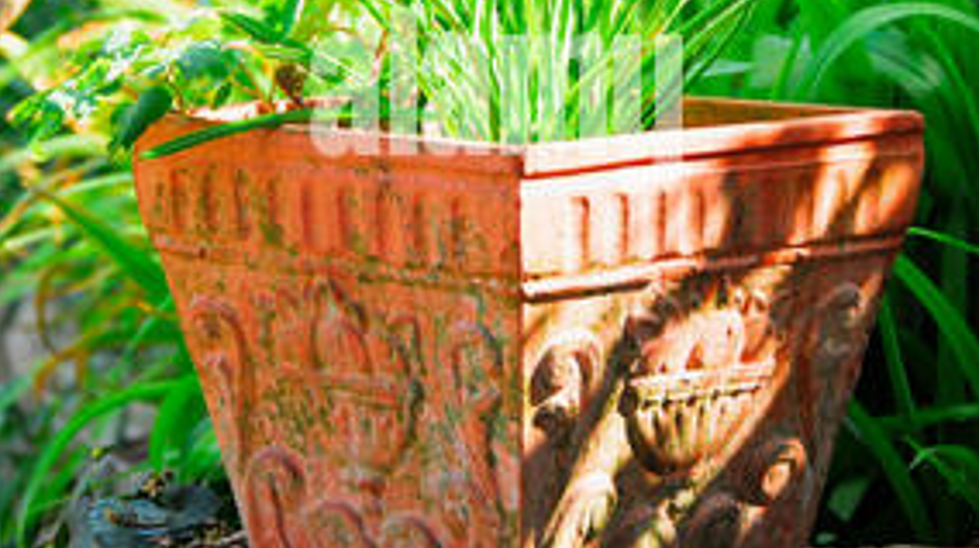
Q: Measure the square pot rim for me, longest side.
A: 53.5 cm B: 27.9 cm C: 14.5 cm D: 7.6 cm
A: B: 27.9 cm
Q: Guess how far the ornate terracotta planter is from the lens.
A: 43.2 cm B: 94.3 cm
A: B: 94.3 cm
